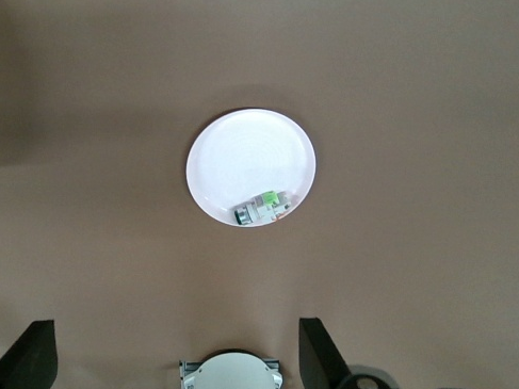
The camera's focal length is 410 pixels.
tool tip to the pink plate at [245, 159], in tool frame

The move that takes the tool tip to the pink plate at [245, 159], in its own frame, is 74mm right, 34mm up and 435mm forward.

